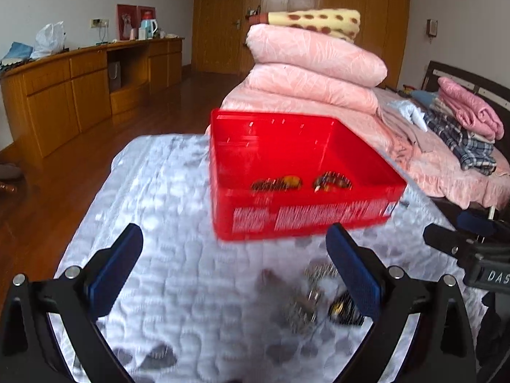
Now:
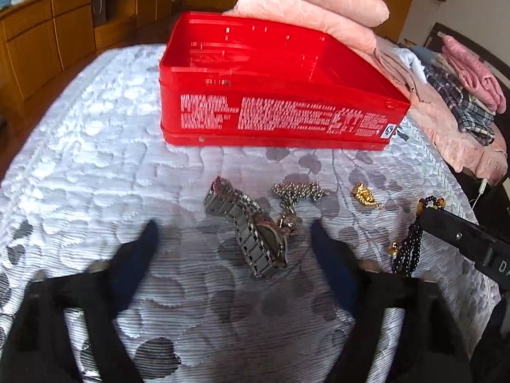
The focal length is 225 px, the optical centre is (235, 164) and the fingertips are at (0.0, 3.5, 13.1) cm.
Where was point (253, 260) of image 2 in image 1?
[293, 323]
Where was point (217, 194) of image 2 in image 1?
[266, 282]
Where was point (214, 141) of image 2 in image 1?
[256, 237]
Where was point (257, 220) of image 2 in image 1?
[295, 297]
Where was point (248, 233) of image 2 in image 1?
[289, 306]
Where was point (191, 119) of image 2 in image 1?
[240, 226]
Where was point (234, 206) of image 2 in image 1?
[278, 289]
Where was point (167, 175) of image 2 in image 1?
[223, 269]
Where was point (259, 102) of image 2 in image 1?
[291, 209]
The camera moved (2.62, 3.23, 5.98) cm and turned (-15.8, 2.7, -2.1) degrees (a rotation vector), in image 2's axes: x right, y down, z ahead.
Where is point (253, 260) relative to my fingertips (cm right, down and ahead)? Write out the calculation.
In image 1: (293, 323)
Lens distortion: too large to triangulate
Depth by eye: about 11.7 cm
Right of the camera: about 1.0 cm
Down from the camera: about 5.3 cm
From the fingertips = (right, down, depth) - fingertips = (1.0, 5.3, 11.7) - (0.0, 3.5, 13.1) = (1.0, 1.8, -1.4) cm
Between the fingers? maybe
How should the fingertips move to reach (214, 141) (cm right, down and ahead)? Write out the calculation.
In image 1: (256, 237)
Lens distortion: too large to triangulate
Depth by eye: about 18.1 cm
Right of the camera = (x - centre x) * depth / focal length = (214 - 235) * 18.1 / 225 = -1.7 cm
Down from the camera = (y - centre y) * depth / focal length = (141 - 164) * 18.1 / 225 = -1.9 cm
From the fingertips = (right, down, depth) - fingertips = (-1.7, -1.9, 18.1) - (0.0, 3.5, 13.1) = (-1.7, -5.4, 5.0) cm
Between the fingers? no
